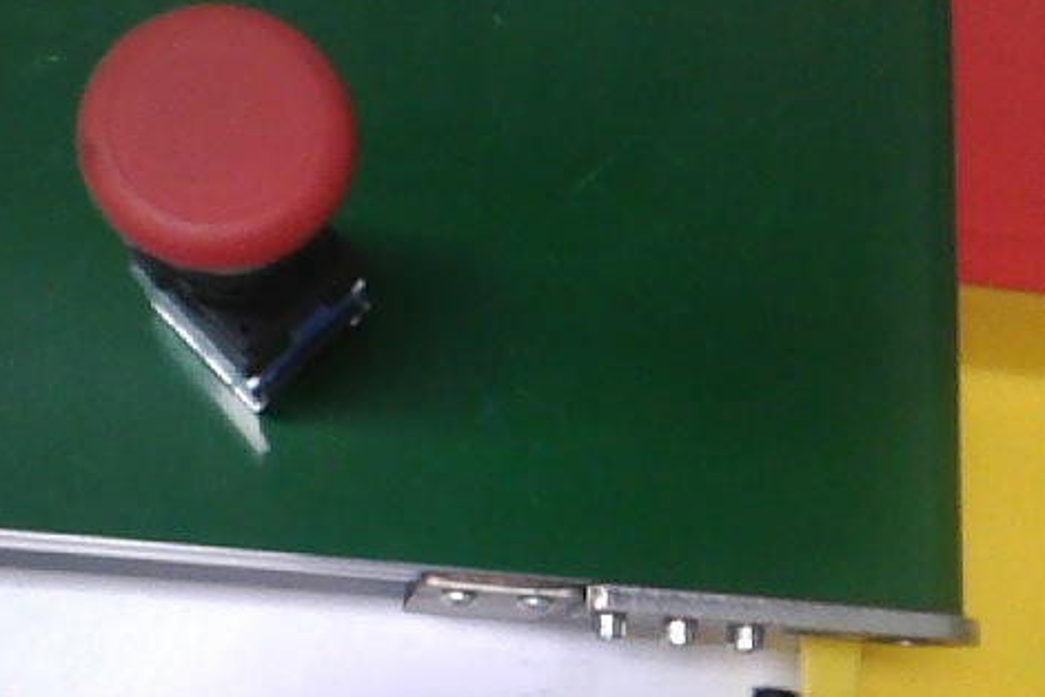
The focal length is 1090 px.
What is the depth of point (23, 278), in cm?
22.0
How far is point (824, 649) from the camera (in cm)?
25.4
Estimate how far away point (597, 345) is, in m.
0.23
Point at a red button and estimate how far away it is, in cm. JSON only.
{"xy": [216, 114], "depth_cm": 14.9}
